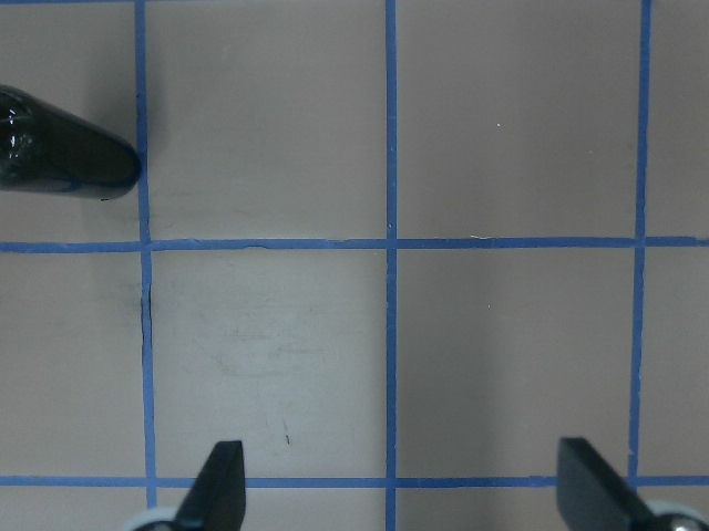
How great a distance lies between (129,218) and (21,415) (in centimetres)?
22.6

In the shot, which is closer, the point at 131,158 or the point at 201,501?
the point at 201,501

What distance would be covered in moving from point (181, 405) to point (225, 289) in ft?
0.407

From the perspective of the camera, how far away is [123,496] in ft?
1.679

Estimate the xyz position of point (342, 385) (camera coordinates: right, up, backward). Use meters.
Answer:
(-0.016, -0.119, -0.504)

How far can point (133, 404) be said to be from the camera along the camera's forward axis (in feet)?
1.663

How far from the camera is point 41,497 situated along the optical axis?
0.513m

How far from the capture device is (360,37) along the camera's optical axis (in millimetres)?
486

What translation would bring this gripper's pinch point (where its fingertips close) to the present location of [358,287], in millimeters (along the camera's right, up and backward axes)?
(-13, 36, -339)

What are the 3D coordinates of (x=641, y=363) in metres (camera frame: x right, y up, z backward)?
(0.276, -0.097, -0.500)

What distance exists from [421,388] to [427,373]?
16mm

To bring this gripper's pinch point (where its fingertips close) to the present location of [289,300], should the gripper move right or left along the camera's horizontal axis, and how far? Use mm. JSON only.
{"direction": "left", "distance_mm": 80}

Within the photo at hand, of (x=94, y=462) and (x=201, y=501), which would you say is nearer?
(x=201, y=501)

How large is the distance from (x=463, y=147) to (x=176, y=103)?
0.914ft

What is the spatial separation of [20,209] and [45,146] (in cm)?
18.9

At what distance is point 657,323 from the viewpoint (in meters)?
0.498

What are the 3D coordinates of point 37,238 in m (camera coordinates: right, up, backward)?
(-0.316, 0.026, -0.500)

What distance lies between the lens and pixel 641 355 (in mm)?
499

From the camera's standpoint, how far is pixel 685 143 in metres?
0.489

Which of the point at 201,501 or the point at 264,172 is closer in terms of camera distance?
the point at 201,501

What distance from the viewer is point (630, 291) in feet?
1.629

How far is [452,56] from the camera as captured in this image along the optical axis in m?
0.487

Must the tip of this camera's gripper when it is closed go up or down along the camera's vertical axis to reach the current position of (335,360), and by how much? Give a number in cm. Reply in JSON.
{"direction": "down", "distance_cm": 3.6}

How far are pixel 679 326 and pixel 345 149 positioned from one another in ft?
1.207

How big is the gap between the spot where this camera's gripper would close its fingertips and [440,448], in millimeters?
374
